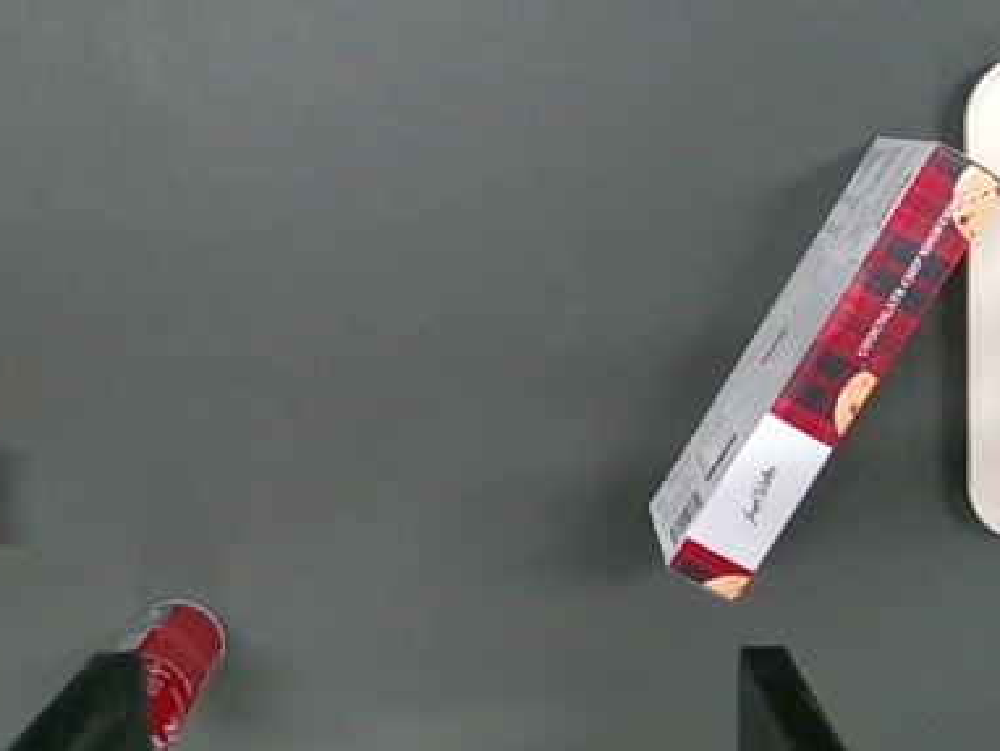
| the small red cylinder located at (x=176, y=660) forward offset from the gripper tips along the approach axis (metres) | 0.356 |
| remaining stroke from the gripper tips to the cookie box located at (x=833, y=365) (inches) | 12.1 |
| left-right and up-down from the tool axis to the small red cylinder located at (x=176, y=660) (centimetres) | left: 16.5 / down: 18.8 |
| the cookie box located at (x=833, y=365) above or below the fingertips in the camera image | above |
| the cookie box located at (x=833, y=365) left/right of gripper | right |
